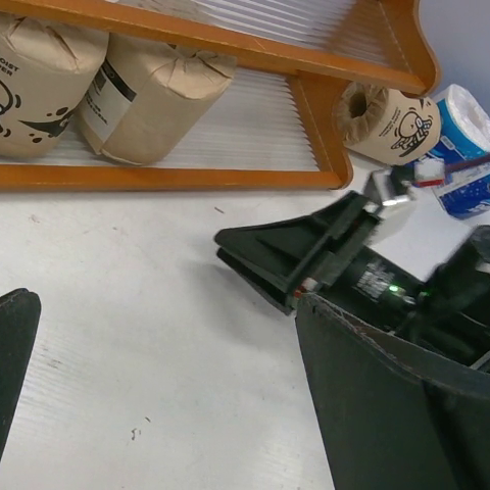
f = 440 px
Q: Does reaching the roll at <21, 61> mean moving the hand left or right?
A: left
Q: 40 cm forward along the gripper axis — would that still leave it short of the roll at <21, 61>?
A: no
